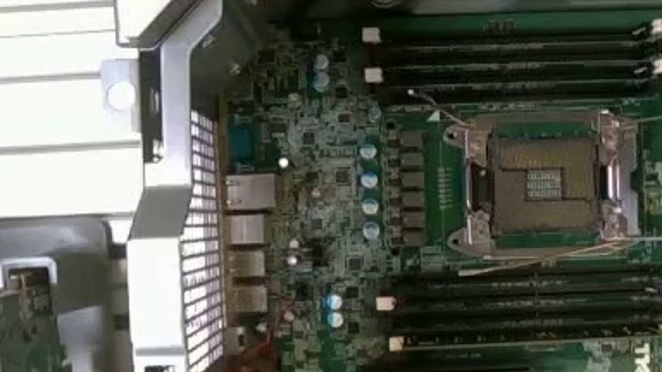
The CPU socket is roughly 8.1 centimetres across.
